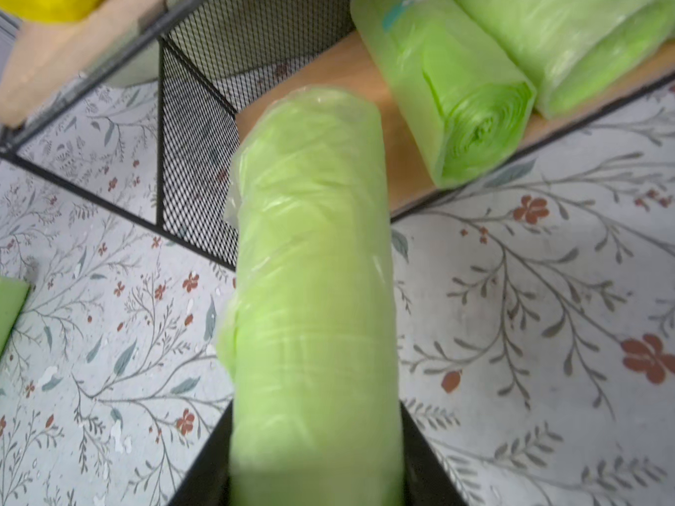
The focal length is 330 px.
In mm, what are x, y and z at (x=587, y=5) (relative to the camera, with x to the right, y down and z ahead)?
(106, -99, 142)

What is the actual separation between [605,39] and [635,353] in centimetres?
13.0

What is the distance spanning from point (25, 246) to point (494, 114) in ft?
1.812

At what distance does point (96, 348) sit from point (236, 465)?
0.974 ft

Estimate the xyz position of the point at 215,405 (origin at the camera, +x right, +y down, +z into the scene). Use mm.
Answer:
(-84, 97, 228)

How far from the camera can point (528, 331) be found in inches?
6.81

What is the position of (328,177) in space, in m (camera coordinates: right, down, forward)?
(-0.003, -0.021, 0.095)

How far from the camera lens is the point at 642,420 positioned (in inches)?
5.91

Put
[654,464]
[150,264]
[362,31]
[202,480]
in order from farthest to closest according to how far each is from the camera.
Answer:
1. [150,264]
2. [362,31]
3. [654,464]
4. [202,480]

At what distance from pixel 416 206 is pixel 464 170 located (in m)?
0.038

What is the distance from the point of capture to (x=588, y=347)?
0.535 ft

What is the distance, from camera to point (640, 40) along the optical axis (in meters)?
0.154

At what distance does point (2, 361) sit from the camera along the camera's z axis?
349mm

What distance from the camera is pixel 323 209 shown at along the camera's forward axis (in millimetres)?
91

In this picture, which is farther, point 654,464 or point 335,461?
point 654,464

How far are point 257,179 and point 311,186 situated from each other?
19 millimetres

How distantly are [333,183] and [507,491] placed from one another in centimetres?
15.4

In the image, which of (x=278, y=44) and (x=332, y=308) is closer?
(x=332, y=308)

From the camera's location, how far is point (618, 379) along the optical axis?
0.156m

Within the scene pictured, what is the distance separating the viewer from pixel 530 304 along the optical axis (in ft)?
0.575

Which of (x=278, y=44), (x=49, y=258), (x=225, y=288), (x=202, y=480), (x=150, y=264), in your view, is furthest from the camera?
(x=49, y=258)

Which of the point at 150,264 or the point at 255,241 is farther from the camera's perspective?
the point at 150,264

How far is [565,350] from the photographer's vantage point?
0.166 m
